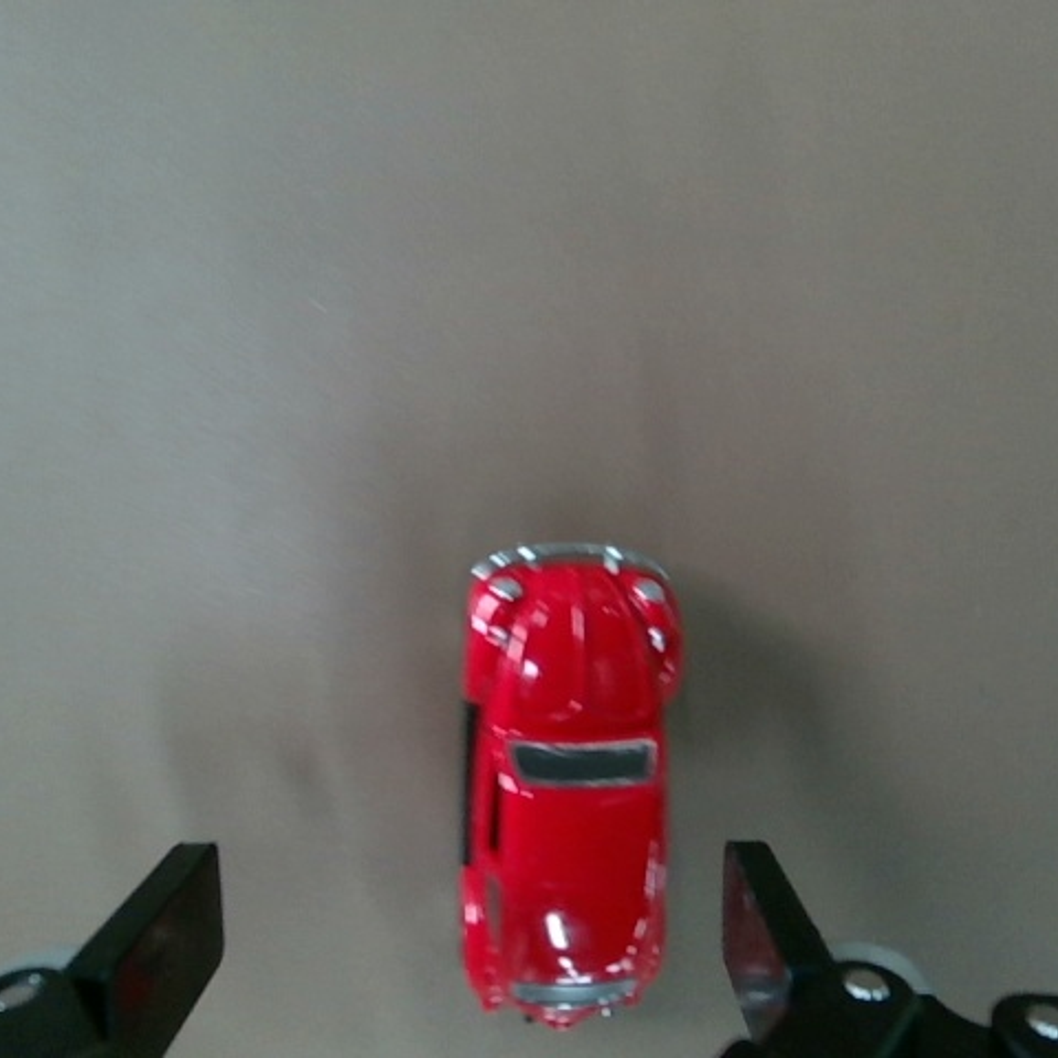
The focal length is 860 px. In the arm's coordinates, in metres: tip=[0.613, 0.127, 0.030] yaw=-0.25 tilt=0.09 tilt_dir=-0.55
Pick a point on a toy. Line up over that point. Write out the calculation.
Toy: at (571, 677)
Where the gripper would land: (472, 851)
Offset right in the picture ≈ 0.019 m
Offset up in the picture ≈ 0.036 m
Picture right, in the arm's axes = (cos(yaw), sin(yaw)) = (cos(-0.25), sin(-0.25)) = (0.969, -0.247)
Picture up, in the arm's axes = (-sin(yaw), cos(yaw)) = (0.247, 0.969)
Move = offset right × picture right + offset up × picture up = 0.019 × (0.969, -0.247) + 0.036 × (0.247, 0.969) = (0.027, 0.030) m
Target = tip + move = (0.613, 0.127) + (0.027, 0.030) = (0.640, 0.157) m
Distance to move = √(0.027² + 0.030²) = 0.040 m
Lined up before moving (within 0.02 m)? 0.040 ≥ 0.02, so no
